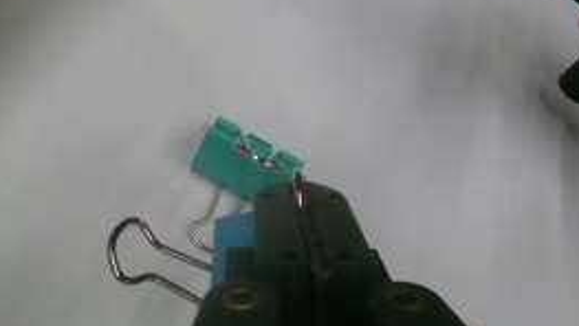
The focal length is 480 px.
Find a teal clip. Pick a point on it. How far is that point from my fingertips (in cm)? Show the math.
Where the fingertips would meet: at (289, 225), depth: about 11.4 cm
Teal clip: at (236, 161), depth: about 18.5 cm
Forward = object depth - fingertip depth = 18.5 - 11.4 = 7.1 cm
Right of the fingertips: about -1.4 cm
Down from the fingertips: about -2.0 cm
Straight-line distance = sqrt(forward^2 + right^2 + down^2) = sqrt(7.1^2 + (-1.4)^2 + (-2.0)^2) = 7.5 cm
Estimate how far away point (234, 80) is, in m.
0.221
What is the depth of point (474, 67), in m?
0.291
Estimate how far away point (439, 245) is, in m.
0.218
